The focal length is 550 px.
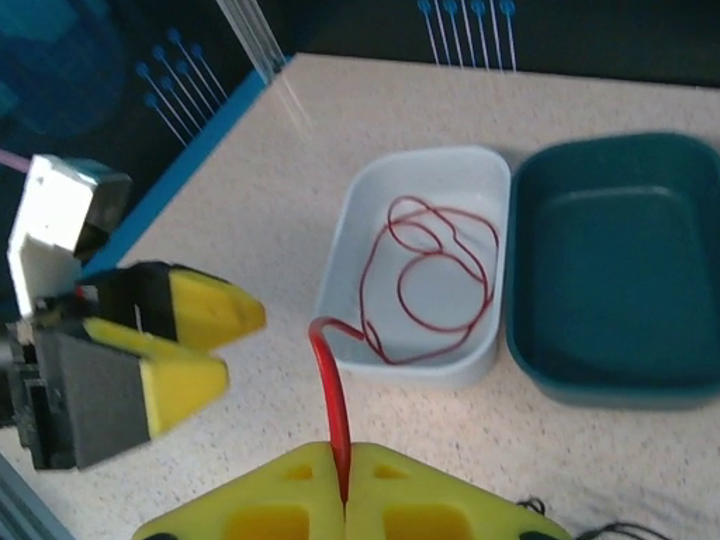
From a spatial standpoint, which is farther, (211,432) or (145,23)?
(145,23)

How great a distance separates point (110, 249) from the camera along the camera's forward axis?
774 millimetres

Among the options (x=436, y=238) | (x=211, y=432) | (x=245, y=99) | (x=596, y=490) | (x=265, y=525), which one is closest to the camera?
(x=265, y=525)

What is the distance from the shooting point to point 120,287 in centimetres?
30.3

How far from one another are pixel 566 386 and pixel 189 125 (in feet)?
2.284

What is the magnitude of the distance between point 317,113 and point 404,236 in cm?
28.6

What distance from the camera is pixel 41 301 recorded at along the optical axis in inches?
10.08

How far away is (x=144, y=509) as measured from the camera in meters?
0.513

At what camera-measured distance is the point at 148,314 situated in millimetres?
324

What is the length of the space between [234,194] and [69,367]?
1.794 ft

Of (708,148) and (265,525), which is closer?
(265,525)

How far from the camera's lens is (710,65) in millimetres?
561

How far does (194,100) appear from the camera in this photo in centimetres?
84.9

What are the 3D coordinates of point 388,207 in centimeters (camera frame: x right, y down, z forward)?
(3.1, -6.8, 60.2)

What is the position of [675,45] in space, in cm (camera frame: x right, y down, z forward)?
(31.9, -22.7, 56.4)

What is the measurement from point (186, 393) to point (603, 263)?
15.92 inches

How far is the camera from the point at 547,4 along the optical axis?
601 mm
